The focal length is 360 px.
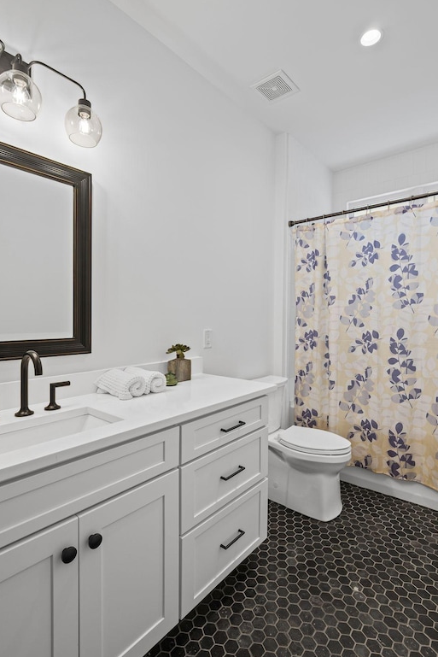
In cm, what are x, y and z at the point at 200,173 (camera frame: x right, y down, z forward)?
(-11, -93, 209)

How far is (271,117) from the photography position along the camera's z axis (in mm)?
2501

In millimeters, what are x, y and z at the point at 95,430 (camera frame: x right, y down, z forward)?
(-364, 297, 1076)

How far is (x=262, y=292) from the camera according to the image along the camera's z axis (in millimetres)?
2661

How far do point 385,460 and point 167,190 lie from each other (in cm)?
218

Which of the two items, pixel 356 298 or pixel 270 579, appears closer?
pixel 270 579

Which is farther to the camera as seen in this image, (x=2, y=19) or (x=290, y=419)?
(x=290, y=419)

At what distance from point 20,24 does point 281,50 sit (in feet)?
4.24

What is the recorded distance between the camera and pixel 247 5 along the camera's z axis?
1.62 m

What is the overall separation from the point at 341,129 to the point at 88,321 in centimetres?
238

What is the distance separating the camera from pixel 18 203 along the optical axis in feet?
4.37

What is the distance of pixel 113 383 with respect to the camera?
150 centimetres

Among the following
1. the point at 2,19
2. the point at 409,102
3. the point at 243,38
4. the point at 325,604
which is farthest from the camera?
the point at 409,102

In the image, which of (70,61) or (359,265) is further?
(359,265)

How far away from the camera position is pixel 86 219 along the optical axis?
152 centimetres

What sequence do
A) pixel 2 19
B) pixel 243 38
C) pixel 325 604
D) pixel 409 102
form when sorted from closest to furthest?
1. pixel 2 19
2. pixel 325 604
3. pixel 243 38
4. pixel 409 102

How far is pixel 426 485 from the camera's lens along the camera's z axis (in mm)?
2262

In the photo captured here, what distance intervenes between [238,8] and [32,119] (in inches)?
45.6

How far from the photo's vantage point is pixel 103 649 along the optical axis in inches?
41.7

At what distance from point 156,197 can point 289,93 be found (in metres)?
1.21

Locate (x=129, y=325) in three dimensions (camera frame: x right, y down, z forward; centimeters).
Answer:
(-43, -2, 173)

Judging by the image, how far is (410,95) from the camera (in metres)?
2.21

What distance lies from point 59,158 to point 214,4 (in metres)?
1.07
